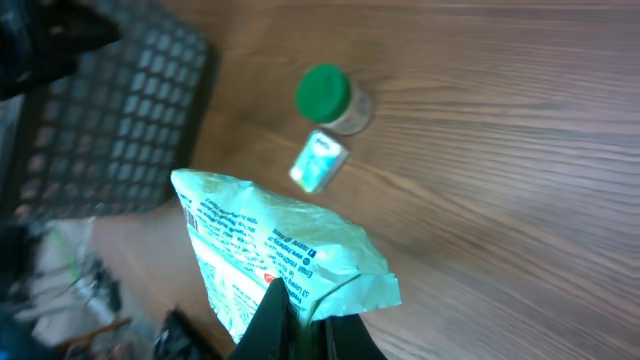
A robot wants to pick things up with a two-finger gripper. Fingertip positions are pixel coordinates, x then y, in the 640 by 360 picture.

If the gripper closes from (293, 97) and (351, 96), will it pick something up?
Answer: No

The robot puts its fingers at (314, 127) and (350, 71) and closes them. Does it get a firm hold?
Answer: Yes

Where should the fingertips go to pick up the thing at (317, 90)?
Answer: [[314, 131], [353, 68]]

